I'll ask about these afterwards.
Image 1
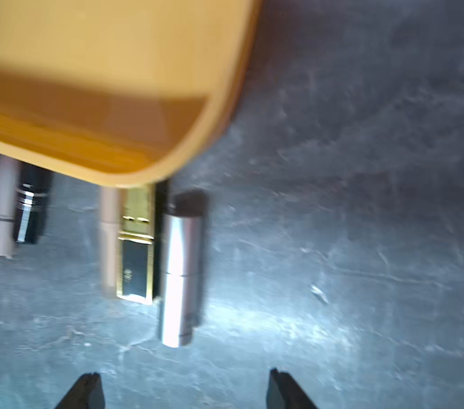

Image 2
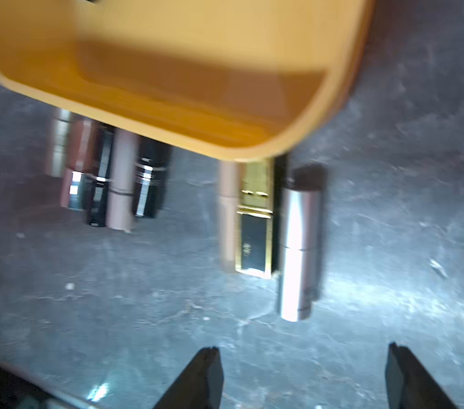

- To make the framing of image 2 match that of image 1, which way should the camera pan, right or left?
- Right.
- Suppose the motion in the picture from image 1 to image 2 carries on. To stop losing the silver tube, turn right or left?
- Right.
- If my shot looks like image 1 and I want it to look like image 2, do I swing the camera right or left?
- Left.
